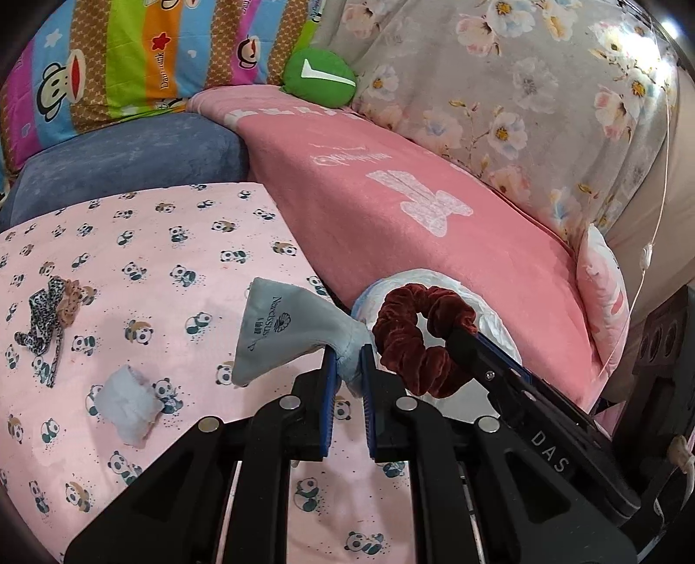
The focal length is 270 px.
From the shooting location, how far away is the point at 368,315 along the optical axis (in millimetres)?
316

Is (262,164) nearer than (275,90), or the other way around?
(262,164)

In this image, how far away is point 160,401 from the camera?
0.557 feet

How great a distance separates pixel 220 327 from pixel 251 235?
6.34 inches

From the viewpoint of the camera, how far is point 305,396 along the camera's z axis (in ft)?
0.279

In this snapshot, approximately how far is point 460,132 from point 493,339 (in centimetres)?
85.6

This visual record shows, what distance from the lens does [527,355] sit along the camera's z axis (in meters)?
0.383

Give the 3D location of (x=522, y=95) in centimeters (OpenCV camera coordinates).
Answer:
(61.5, -65.8, 61.7)

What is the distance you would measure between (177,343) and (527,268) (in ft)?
2.224

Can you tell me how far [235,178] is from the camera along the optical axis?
0.712 m

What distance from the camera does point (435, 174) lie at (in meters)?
0.748

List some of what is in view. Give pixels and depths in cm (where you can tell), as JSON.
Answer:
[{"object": "scrunchie", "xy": [403, 356], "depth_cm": 13.9}, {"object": "leopard-print hair tie", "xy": [43, 317]}, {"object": "panda-print table cover", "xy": [152, 243], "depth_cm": 29.1}, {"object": "crumpled white tissue", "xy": [127, 403]}, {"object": "bin", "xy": [493, 323], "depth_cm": 38.5}, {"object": "grey cloth pouch", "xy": [277, 329], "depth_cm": 13.0}]

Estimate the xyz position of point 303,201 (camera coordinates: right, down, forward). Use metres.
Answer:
(-0.099, -0.178, 0.572)

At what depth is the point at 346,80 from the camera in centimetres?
99.0

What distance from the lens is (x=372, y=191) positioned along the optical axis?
0.495 metres

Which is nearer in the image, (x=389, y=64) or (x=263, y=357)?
(x=263, y=357)

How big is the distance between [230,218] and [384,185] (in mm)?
315

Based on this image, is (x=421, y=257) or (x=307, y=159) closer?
(x=421, y=257)
